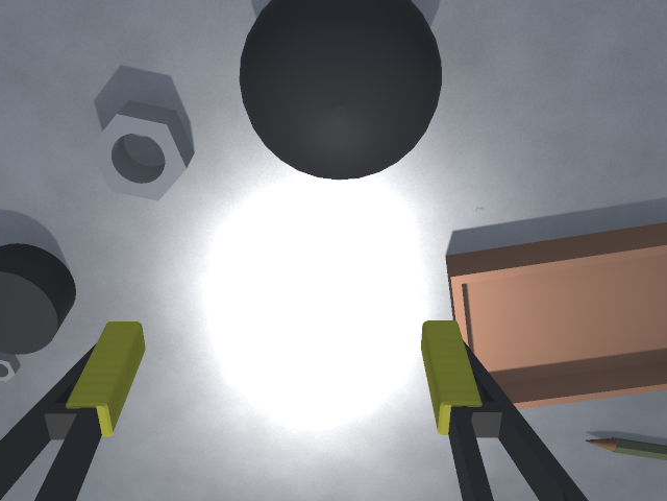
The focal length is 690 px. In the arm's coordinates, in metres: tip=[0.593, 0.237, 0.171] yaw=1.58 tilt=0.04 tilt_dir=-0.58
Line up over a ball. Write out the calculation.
Ball: pixel (340, 82)
Where the gripper would land: (303, 172)
Error right in the image ≈ 0.012 m
Error up in the image ≈ 0.037 m
Image right, in the arm's axes = (cos(yaw), sin(yaw)) = (cos(1.58), sin(1.58)) = (-0.009, 1.000)
Image up, in the arm's axes = (-sin(yaw), cos(yaw)) = (-1.000, -0.009)
Move = error right * image right + error up * image up = 0.012 * (-0.009, 1.000) + 0.037 * (-1.000, -0.009) = (-0.037, 0.012) m
New position = tip + move = (0.593, 0.237) + (-0.037, 0.012) = (0.556, 0.249) m
Distance to move = sqrt((-0.037)^2 + 0.012^2) = 0.039 m
Lined up to begin with (within 0.02 m)? 0.039 >= 0.02, so no
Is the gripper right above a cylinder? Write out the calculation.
Cylinder: pixel (16, 299)
Where the gripper would land: (303, 172)
Error right in the image ≈ -0.122 m
Error up in the image ≈ -0.067 m
Image right, in the arm's axes = (cos(yaw), sin(yaw)) = (cos(1.58), sin(1.58)) = (-0.009, 1.000)
Image up, in the arm's axes = (-sin(yaw), cos(yaw)) = (-1.000, -0.009)
Move = error right * image right + error up * image up = -0.122 * (-0.009, 1.000) + (-0.067) * (-1.000, -0.009) = (0.068, -0.121) m
New position = tip + move = (0.593, 0.237) + (0.068, -0.121) = (0.661, 0.116) m
Distance to move = sqrt(0.068^2 + (-0.121)^2) = 0.139 m
Lined up (within 0.02 m)? 0.139 >= 0.02, so no
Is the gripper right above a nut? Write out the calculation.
Nut: pixel (129, 169)
Where the gripper would land: (303, 172)
Error right in the image ≈ -0.070 m
Error up in the image ≈ -0.014 m
Image right, in the arm's axes = (cos(yaw), sin(yaw)) = (cos(1.58), sin(1.58)) = (-0.009, 1.000)
Image up, in the arm's axes = (-sin(yaw), cos(yaw)) = (-1.000, -0.009)
Move = error right * image right + error up * image up = -0.070 * (-0.009, 1.000) + (-0.014) * (-1.000, -0.009) = (0.015, -0.070) m
New position = tip + move = (0.593, 0.237) + (0.015, -0.070) = (0.608, 0.167) m
Distance to move = sqrt(0.015^2 + (-0.070)^2) = 0.072 m
Lined up (within 0.02 m)? 0.072 >= 0.02, so no
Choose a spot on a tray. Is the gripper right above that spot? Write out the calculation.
Tray: pixel (593, 311)
Where the gripper would land: (303, 172)
Error right in the image ≈ 0.127 m
Error up in the image ≈ -0.084 m
Image right, in the arm's axes = (cos(yaw), sin(yaw)) = (cos(1.58), sin(1.58)) = (-0.009, 1.000)
Image up, in the arm's axes = (-sin(yaw), cos(yaw)) = (-1.000, -0.009)
Move = error right * image right + error up * image up = 0.127 * (-0.009, 1.000) + (-0.084) * (-1.000, -0.009) = (0.083, 0.128) m
New position = tip + move = (0.593, 0.237) + (0.083, 0.128) = (0.676, 0.365) m
Distance to move = sqrt(0.083^2 + 0.128^2) = 0.153 m
Lined up (within 0.02 m)? 0.153 >= 0.02, so no
